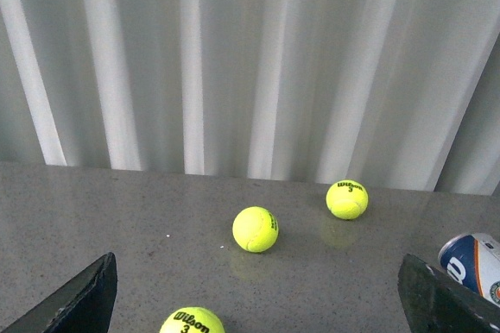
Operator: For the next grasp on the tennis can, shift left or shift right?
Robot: right
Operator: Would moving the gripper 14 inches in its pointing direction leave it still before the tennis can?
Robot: no
